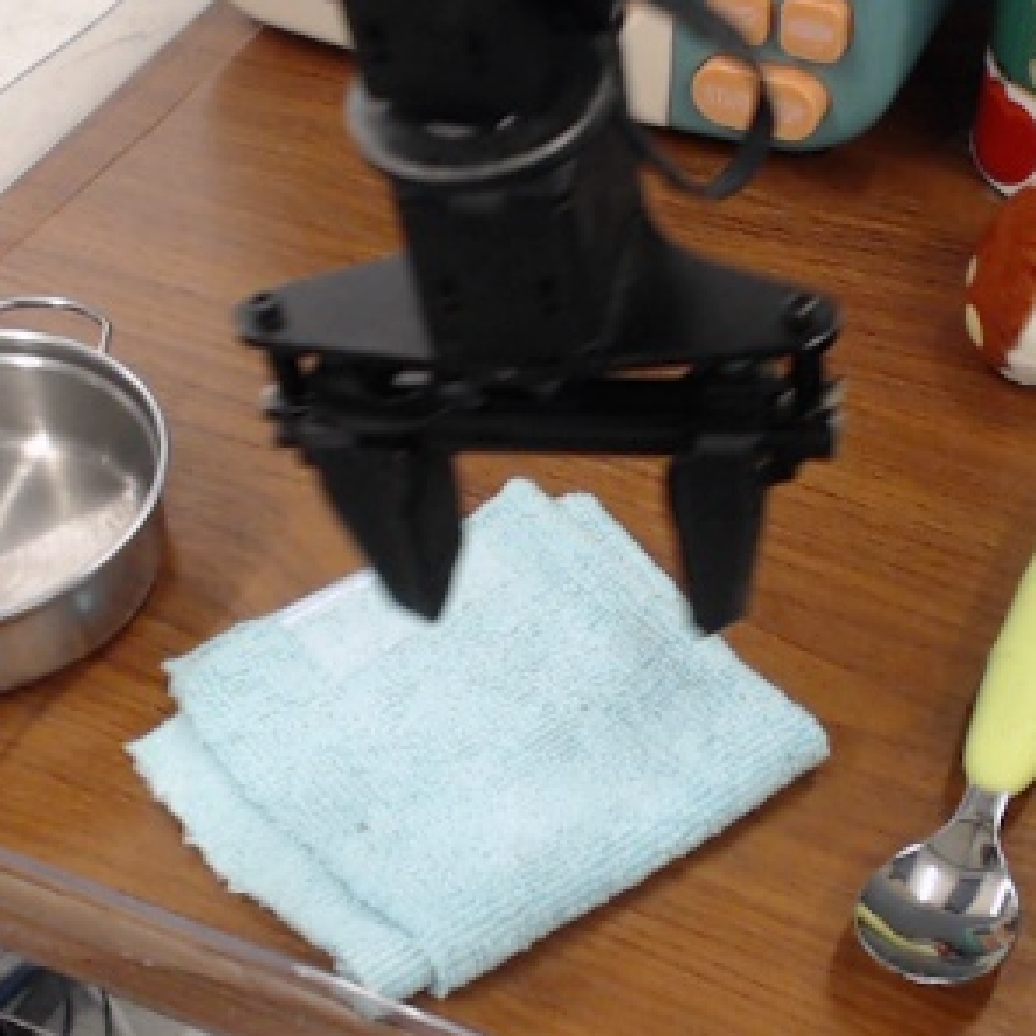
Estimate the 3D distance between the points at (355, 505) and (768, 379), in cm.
7.7
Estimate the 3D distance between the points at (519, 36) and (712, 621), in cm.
12.3
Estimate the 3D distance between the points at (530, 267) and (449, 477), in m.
0.08
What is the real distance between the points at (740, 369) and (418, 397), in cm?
5.7
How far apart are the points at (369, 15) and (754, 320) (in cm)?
8.0
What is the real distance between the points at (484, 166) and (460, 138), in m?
0.008
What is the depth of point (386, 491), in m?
0.37
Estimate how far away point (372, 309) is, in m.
0.36
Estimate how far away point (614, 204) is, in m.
0.35
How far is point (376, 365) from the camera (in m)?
0.37
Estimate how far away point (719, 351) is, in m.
0.34
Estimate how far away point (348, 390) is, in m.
0.36
